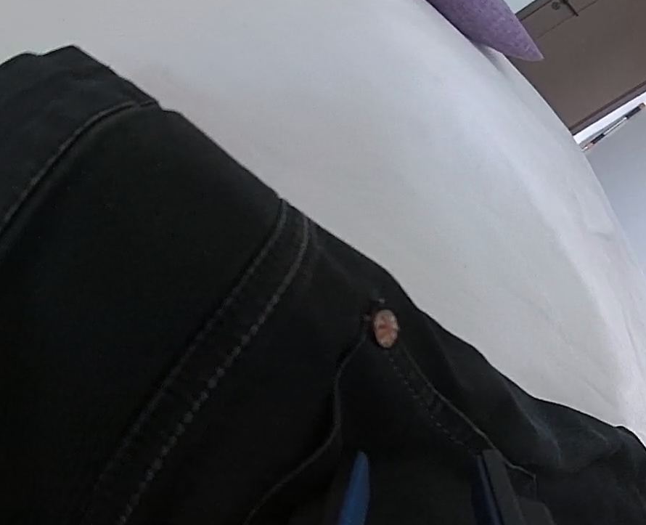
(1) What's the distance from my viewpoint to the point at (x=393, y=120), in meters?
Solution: About 0.315 meters.
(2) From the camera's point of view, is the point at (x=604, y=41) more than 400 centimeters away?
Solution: No.
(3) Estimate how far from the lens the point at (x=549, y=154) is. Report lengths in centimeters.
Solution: Depth: 71.4 centimeters.
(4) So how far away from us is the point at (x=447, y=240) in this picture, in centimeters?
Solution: Maybe 26.3 centimeters.
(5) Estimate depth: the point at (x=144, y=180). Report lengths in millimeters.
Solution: 94 millimeters or so.
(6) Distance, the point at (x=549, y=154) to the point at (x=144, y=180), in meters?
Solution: Roughly 0.779 meters.
